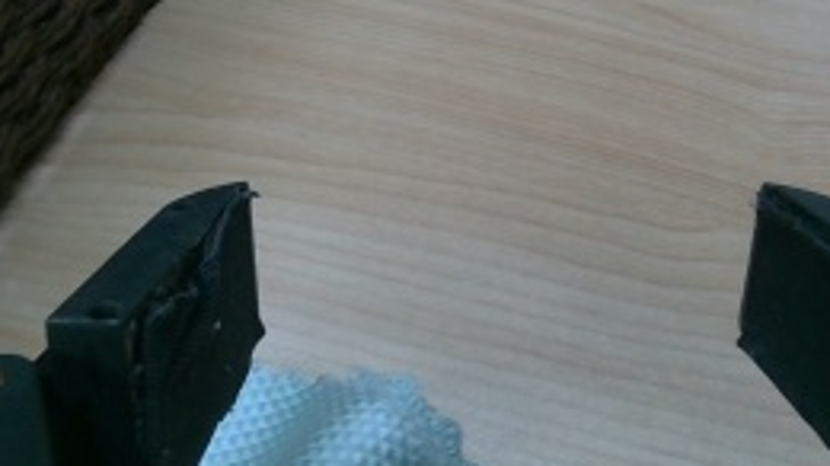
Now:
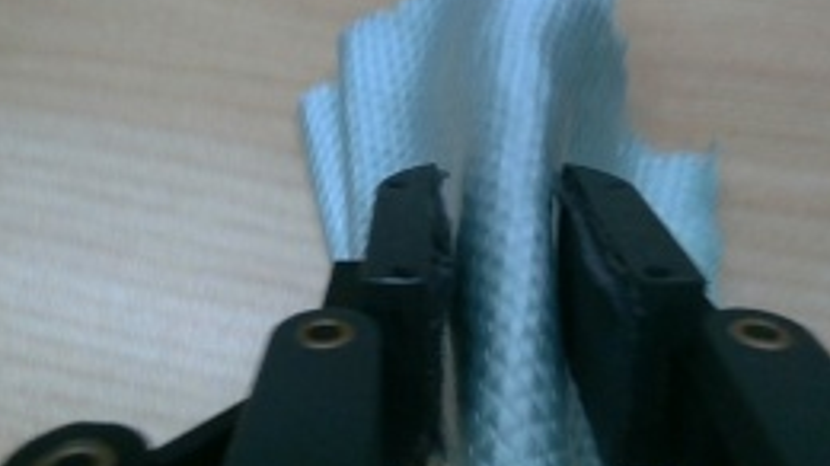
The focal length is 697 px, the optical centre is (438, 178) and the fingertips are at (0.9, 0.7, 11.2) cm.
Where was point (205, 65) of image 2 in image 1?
[451, 177]
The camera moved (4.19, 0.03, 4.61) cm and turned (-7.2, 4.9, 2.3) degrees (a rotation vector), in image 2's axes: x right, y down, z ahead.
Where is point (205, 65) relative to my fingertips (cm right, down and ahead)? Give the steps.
Same point in image 1: (451, 177)
Lens distortion: small
Without the rotation = (451, 177) rotated by (7.2, -4.9, -2.3) degrees = (389, 89)
Parallax in x = 389 − 205 = 184 px
Pixels from centre = 389 − 438 = -49 px
Depth = (focal length × move right − pixels from centre × move ahead) ÷ parallax = (697 × 4.19 − (-49) × 4.61) ÷ 184 = (2920.43 − (-225.89)) ÷ 184 = 3146.32 ÷ 184 = 17.1 cm
Right of the camera = (x − centre x) × depth ÷ focal length = (205 − 438) × 17.1 ÷ 697 = -5.7 cm
Down from the camera = (y − centre y) × depth ÷ focal length = (65 − 178) × 17.1 ÷ 697 = -2.8 cm
From the fingertips = (right, down, depth) − fingertips = (-5.7, -2.8, 17.1) − (0.9, 0.7, 11.2) = (-6.6, -3.5, 5.9) cm
Between the fingers? no
